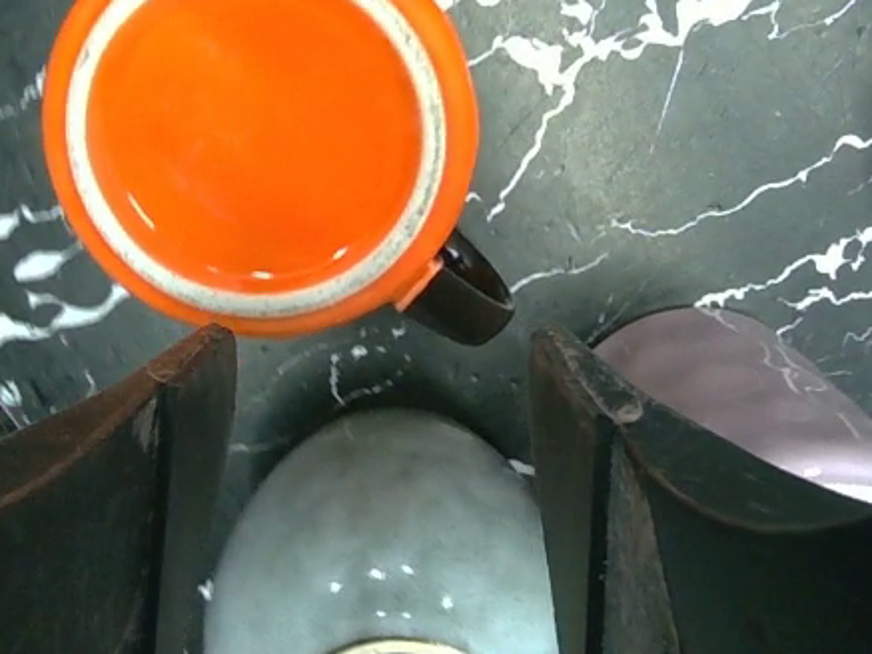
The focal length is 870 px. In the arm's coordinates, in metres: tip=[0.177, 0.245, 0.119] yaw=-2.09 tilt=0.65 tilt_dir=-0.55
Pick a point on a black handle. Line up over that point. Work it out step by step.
Black handle: pixel (465, 306)
Going straight down, the gripper lands at: (377, 306)
Offset right in the image ≈ 0.020 m
Offset up in the image ≈ -0.006 m
Image right, in the arm's axes = (cos(yaw), sin(yaw)) = (cos(-2.09), sin(-2.09)) = (-0.496, -0.868)
Image up, in the arm's axes = (-sin(yaw), cos(yaw)) = (0.868, -0.496)
Move = offset right · image right + offset up · image up = 0.020 · (-0.496, -0.868) + (-0.006) · (0.868, -0.496) = (-0.015, -0.014) m
Goal = tip + move = (0.177, 0.245) + (-0.015, -0.014) = (0.162, 0.231) m
Length of the move = √((-0.015)² + (-0.014)²) = 0.021 m
Already lined up (within 0.02 m)? 0.021 ≥ 0.02, so no
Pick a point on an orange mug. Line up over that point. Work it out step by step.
Orange mug: pixel (260, 102)
Going straight down, the gripper lands at: (377, 306)
Offset right in the image ≈ -0.021 m
Offset up in the image ≈ 0.040 m
Image right, in the arm's axes = (cos(yaw), sin(yaw)) = (cos(-2.09), sin(-2.09)) = (-0.496, -0.868)
Image up, in the arm's axes = (-sin(yaw), cos(yaw)) = (0.868, -0.496)
Move = offset right · image right + offset up · image up = -0.021 · (-0.496, -0.868) + 0.040 · (0.868, -0.496) = (0.045, -0.002) m
Goal = tip + move = (0.177, 0.245) + (0.045, -0.002) = (0.222, 0.243) m
Length of the move = √(0.045² + (-0.002)²) = 0.045 m
Already lined up (within 0.02 m)? 0.045 ≥ 0.02, so no
